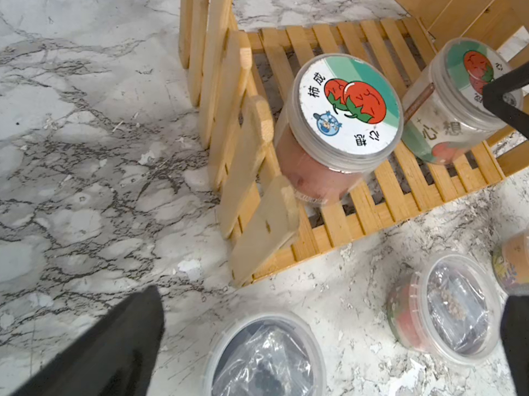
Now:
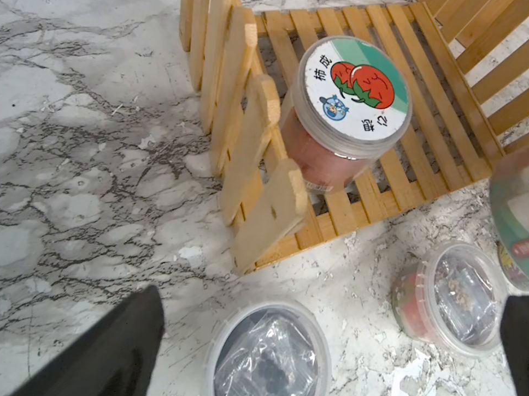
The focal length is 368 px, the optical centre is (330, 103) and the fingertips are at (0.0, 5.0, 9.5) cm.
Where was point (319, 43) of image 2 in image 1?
[313, 61]
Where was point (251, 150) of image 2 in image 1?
[248, 165]
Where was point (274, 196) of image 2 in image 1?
[268, 211]
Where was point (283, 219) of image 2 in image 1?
[277, 233]
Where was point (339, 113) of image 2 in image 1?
[332, 128]
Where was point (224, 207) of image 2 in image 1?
[222, 220]
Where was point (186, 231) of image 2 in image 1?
[185, 245]
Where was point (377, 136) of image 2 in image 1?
[369, 150]
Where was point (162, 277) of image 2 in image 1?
[161, 291]
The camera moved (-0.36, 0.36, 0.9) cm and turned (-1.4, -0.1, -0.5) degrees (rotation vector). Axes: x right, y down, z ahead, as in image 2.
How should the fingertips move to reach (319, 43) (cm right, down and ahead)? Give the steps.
Same point in image 1: (313, 61)
Lens distortion: small
Without the rotation = (313, 61) rotated by (1.4, 0.1, 0.5) degrees = (314, 52)
Disparity in y = 52 - 43 = 9 px, too small to triangulate
Depth by eye ~ 25.0 cm
Right of the camera ~ -0.7 cm
Down from the camera ~ -3.8 cm
Offset = (right, down, depth) - fingertips = (-0.7, -3.8, 25.0) - (0.0, 5.0, 9.5) = (-0.7, -8.8, 15.5) cm
If I closed now, would that point be between the fingertips? no
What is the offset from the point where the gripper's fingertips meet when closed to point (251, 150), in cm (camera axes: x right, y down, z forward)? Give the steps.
Same point in image 1: (248, 165)
Lens distortion: small
Without the rotation = (248, 165) rotated by (1.4, 0.1, 0.5) degrees = (248, 155)
Disparity in y = 155 - 150 = 5 px, too small to triangulate
Depth by eye ~ 17.6 cm
Right of the camera = (x - centre x) * depth / focal length = (251 - 330) * 17.6 / 368 = -3.8 cm
Down from the camera = (y - centre y) * depth / focal length = (150 - 103) * 17.6 / 368 = 2.2 cm
Offset = (right, down, depth) - fingertips = (-3.8, 2.2, 17.6) - (0.0, 5.0, 9.5) = (-3.8, -2.8, 8.1) cm
If I closed now, would that point be between the fingertips? no
